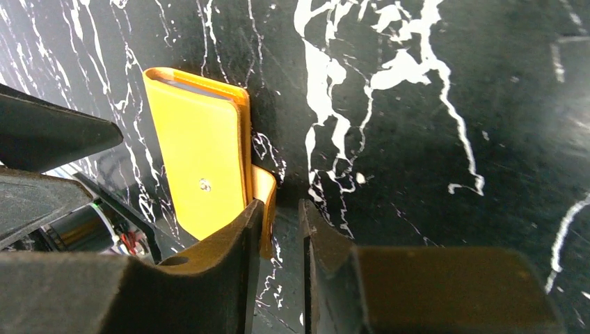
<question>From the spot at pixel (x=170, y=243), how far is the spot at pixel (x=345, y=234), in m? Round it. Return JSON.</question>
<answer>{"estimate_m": 0.23}</answer>
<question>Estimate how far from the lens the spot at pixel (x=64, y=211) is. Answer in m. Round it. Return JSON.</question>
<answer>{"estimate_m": 0.14}</answer>
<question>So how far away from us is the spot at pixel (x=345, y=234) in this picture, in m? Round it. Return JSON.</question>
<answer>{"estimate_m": 0.14}</answer>
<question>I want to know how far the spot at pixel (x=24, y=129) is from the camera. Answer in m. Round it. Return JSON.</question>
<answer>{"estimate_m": 0.18}</answer>
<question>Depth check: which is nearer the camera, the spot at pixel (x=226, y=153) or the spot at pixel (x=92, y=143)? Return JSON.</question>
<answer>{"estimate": "spot at pixel (x=226, y=153)"}</answer>
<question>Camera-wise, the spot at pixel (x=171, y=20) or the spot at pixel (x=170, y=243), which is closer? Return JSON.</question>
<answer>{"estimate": "spot at pixel (x=171, y=20)"}</answer>
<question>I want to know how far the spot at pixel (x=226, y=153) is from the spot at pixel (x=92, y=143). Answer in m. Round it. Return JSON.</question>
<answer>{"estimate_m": 0.11}</answer>
